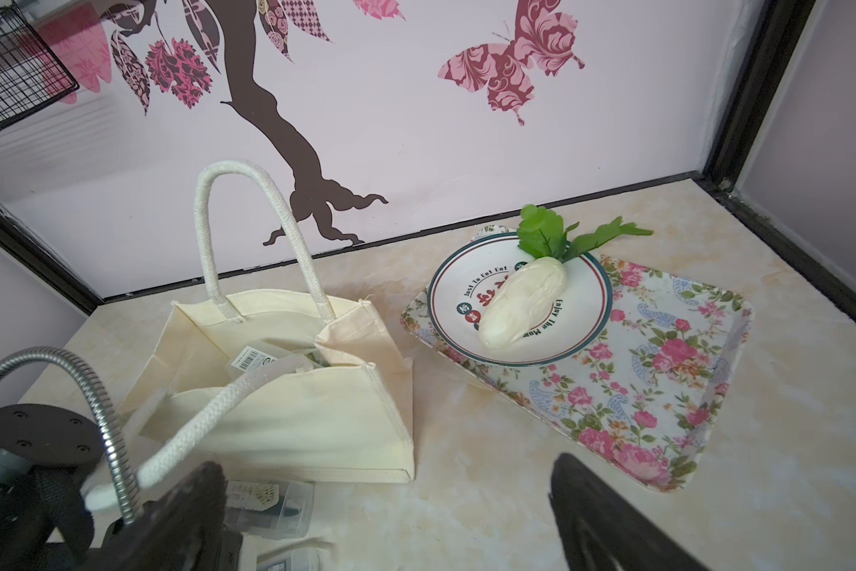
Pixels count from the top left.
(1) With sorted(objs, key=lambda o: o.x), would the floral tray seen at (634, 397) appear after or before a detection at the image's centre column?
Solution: after
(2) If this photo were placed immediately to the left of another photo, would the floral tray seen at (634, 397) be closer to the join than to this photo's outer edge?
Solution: yes
